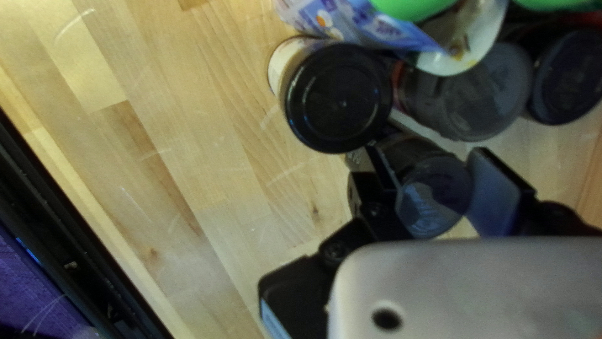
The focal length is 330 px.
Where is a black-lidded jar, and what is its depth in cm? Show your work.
Location: (327, 74)
Edge pixels: (322, 151), (335, 40)
Span in pixels = √((335 - 322)² + (151 - 40)²) = 112 px
Physical span ≈ 4.3 cm
Distance = focal length · physical span / span in pixels = 330 · 4.3 / 112 = 12.7 cm
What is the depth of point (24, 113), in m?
0.210
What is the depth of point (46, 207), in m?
0.236
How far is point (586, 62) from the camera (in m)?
0.140
